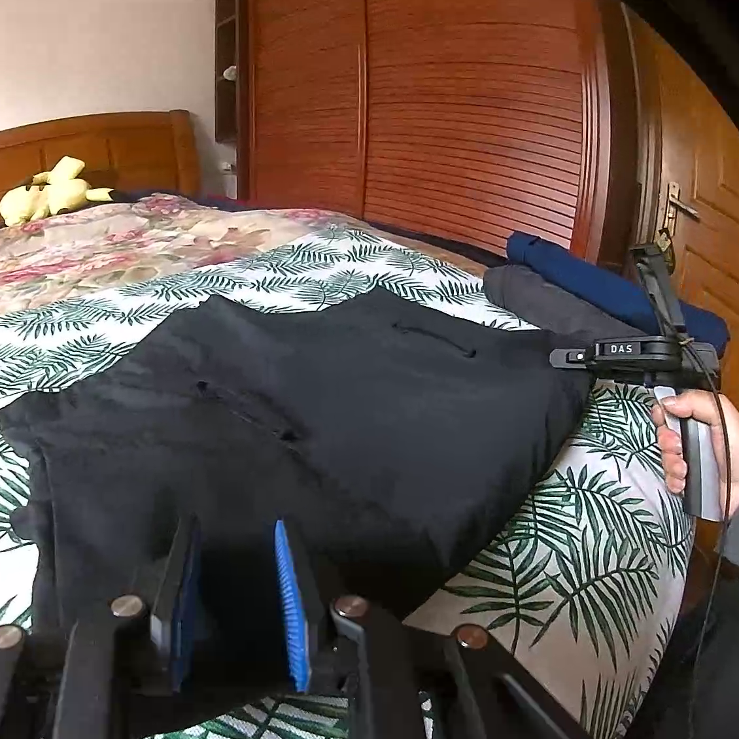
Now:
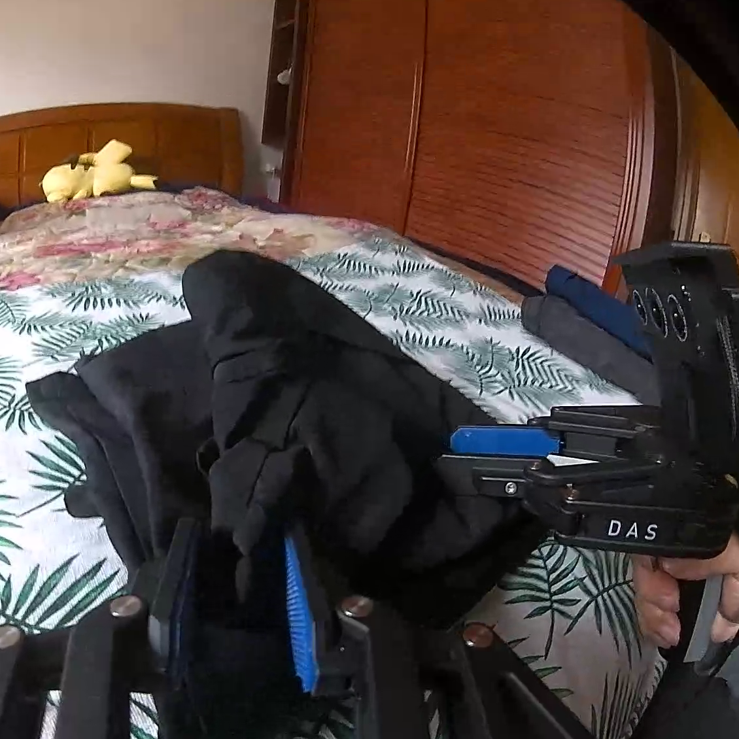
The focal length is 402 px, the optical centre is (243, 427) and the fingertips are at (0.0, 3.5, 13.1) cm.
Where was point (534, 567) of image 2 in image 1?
[499, 567]
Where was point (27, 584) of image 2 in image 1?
out of view
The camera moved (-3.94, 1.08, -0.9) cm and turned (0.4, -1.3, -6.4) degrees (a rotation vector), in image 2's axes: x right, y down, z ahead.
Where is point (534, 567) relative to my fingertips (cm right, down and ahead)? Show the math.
Same point in image 1: (499, 567)
Lens distortion: too large to triangulate
Estimated depth ≈ 17.8 cm
Right of the camera ≈ 16.9 cm
Down from the camera ≈ 8.2 cm
From the fingertips = (right, down, depth) − fingertips = (16.9, 8.2, 17.8) − (0.0, 3.5, 13.1) = (16.9, 4.7, 4.7) cm
Between the fingers? no
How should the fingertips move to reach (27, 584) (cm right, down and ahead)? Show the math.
Same point in image 1: out of view, so can't triangulate
Estimated depth ≈ 15.9 cm
Right of the camera ≈ -10.1 cm
Down from the camera ≈ 7.4 cm
From the fingertips = (right, down, depth) − fingertips = (-10.1, 7.4, 15.9) − (0.0, 3.5, 13.1) = (-10.1, 3.9, 2.8) cm
Between the fingers? no
